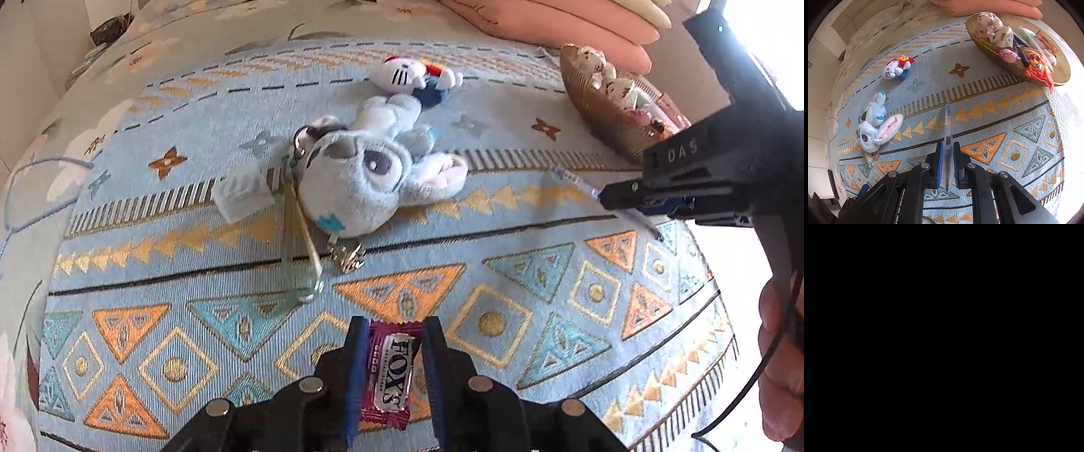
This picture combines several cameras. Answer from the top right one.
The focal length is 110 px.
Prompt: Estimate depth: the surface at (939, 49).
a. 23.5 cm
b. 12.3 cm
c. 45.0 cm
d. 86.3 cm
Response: a

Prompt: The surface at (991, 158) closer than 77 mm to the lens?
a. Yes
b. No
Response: b

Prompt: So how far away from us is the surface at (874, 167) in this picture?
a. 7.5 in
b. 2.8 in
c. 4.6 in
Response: a

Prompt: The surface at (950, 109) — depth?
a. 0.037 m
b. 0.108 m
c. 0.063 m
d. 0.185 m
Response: d

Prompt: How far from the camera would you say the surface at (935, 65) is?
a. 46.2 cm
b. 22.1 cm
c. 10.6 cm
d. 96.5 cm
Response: b

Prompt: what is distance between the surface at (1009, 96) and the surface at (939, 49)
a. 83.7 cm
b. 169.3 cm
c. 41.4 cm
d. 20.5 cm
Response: d

